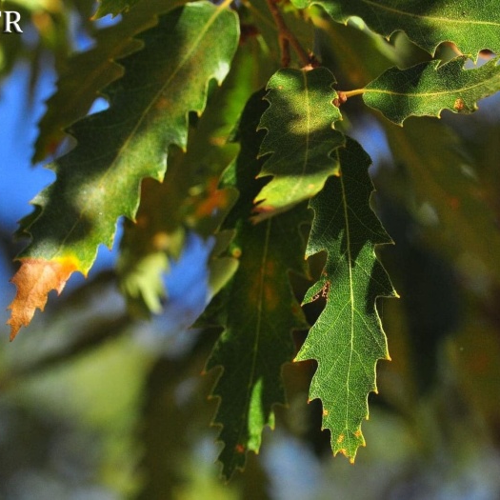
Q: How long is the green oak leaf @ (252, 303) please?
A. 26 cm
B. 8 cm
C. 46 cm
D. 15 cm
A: B
